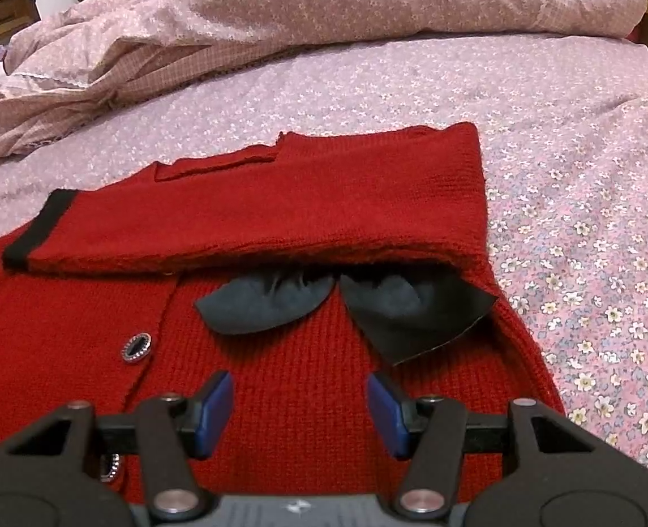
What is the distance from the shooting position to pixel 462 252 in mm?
215

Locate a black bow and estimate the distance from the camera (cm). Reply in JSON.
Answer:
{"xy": [399, 318], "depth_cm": 20.9}

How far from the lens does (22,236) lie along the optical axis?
329 millimetres

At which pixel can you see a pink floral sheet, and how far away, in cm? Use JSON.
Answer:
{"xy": [634, 167], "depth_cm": 28.5}

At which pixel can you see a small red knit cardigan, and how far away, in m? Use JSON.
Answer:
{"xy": [294, 359], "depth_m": 0.210}

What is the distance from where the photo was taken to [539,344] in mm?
199

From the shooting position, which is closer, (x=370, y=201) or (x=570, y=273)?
(x=570, y=273)

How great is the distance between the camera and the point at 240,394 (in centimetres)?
19.9

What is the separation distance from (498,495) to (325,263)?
7.68 inches

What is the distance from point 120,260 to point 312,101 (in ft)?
1.022

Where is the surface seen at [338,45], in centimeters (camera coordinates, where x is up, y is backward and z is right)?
(36.2, -63.5, 2.7)

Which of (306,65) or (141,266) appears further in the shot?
(306,65)

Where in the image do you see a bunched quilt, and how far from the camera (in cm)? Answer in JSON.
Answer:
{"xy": [294, 3], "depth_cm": 57.1}

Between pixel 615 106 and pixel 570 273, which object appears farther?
pixel 615 106

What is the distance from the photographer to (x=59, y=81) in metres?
0.597

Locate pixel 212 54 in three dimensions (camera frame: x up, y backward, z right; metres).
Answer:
(0.342, -0.610, -0.176)

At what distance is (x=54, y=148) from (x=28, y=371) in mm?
518

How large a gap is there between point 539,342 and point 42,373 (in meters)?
0.298

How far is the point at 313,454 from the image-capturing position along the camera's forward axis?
0.564 feet

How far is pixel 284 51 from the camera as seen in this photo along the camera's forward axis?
2.132ft

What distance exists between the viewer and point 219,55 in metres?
0.612
